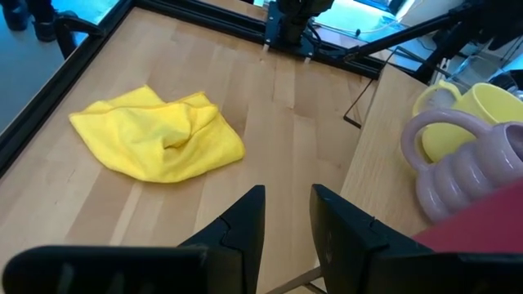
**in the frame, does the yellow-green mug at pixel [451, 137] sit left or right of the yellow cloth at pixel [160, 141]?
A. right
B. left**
A

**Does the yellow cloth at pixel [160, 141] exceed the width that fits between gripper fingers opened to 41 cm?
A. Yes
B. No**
B

